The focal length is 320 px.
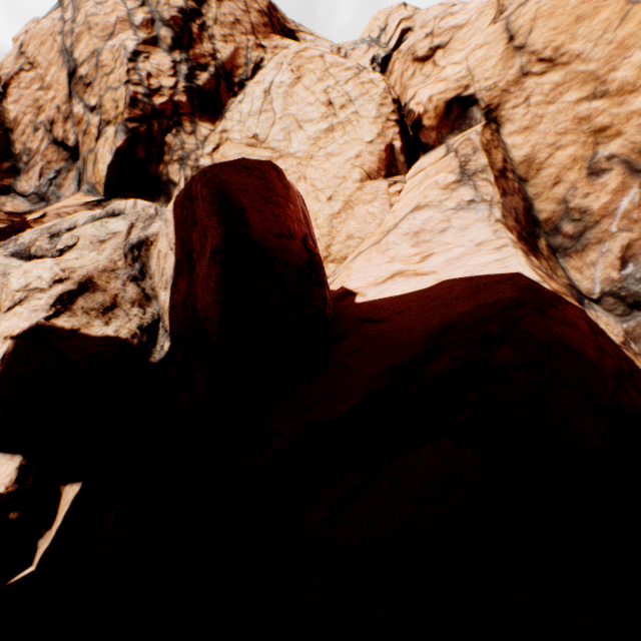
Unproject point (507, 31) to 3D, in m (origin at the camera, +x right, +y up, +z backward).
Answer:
(8.07, 12.49, -13.85)

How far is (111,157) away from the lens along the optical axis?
1530 cm

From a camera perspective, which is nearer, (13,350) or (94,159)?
(13,350)

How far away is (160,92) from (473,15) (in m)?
16.6

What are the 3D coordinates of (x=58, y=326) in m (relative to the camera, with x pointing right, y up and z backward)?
(-4.40, -0.09, -5.39)

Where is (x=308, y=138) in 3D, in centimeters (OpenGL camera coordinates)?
(-60, 952, -1678)

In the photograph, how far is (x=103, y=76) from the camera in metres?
16.4

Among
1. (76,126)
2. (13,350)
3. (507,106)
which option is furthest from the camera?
(76,126)

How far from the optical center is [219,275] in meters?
4.21

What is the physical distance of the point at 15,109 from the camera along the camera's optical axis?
18.8 m

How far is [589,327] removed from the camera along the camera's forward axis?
4992mm

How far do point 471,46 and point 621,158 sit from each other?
28.8 feet

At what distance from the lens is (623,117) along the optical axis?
36.9 feet

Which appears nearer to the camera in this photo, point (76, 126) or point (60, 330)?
point (60, 330)

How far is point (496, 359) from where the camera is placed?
12.2 feet

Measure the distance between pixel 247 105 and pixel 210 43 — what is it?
452 cm

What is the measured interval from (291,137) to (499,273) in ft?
49.0

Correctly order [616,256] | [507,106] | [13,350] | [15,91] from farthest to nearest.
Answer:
[15,91]
[507,106]
[616,256]
[13,350]

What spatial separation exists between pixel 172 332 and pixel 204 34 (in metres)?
21.0

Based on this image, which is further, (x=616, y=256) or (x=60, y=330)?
(x=616, y=256)

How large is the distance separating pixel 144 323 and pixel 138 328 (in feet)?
0.52

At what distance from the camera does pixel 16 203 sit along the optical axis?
17469 mm

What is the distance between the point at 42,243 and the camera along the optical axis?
9062 mm
